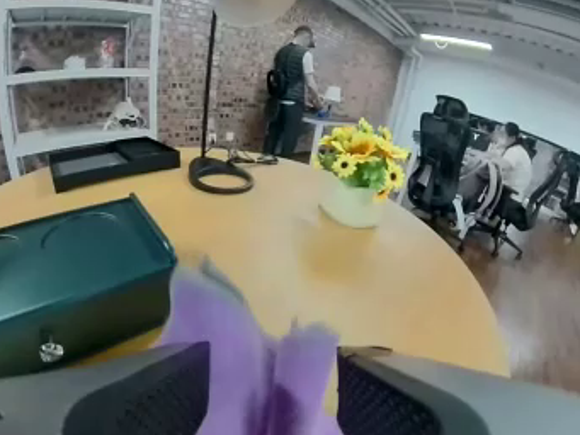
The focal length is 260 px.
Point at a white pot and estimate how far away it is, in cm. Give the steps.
Location: (356, 206)
Opposite edges: (324, 194), (379, 215)
Apparent size = √((379 - 324)² + (215 - 194)²) = 59 px
Actual size ≈ 11.3 cm
Depth = focal length × actual size / apparent size = 260 × 11.3 / 59 = 49.8 cm
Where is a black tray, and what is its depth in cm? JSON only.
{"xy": [128, 152], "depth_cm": 65.1}
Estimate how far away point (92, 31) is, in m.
1.597
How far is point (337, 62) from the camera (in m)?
3.708
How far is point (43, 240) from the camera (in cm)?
20.8
